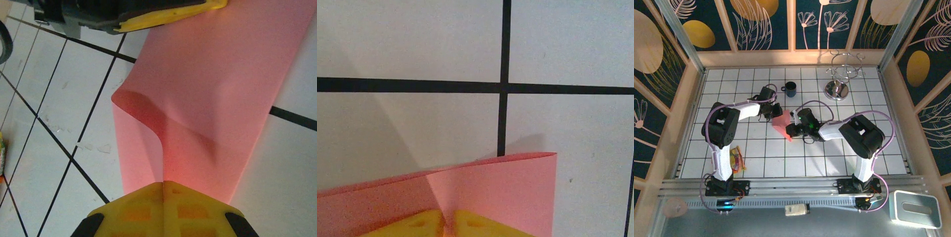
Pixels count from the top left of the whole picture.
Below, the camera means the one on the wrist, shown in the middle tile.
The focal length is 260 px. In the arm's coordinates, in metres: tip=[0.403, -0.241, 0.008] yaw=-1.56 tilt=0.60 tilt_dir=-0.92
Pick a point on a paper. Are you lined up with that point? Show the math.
Paper: at (502, 185)
Spot straight below the gripper: (444, 222)
Gap right in the image ≈ 0.024 m
Gap up in the image ≈ 0.010 m
Image right, in the arm's axes = (cos(yaw), sin(yaw)) = (cos(-1.56), sin(-1.56)) = (0.011, -1.000)
Image up, in the arm's axes = (-sin(yaw), cos(yaw)) = (1.000, 0.011)
Move = gap right × image right + gap up × image up = 0.024 × (0.011, -1.000) + 0.010 × (1.000, 0.011) = (0.010, -0.024) m
Goal = tip + move = (0.403, -0.241) + (0.010, -0.024) = (0.413, -0.265) m
Length of the move = √(0.010² + (-0.024)²) = 0.026 m
Lined up (within 0.02 m)? 0.026 ≥ 0.02, so no
